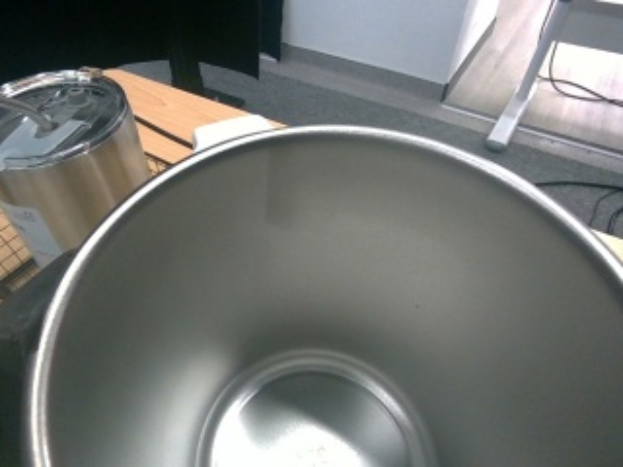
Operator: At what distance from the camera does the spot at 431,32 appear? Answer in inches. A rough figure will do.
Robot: 68
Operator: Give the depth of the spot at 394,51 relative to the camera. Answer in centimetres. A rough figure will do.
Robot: 183
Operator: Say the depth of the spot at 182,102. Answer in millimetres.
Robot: 537
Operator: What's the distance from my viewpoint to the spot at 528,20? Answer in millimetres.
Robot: 2427
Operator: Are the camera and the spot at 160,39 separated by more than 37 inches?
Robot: yes
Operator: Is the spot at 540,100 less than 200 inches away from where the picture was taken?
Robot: yes
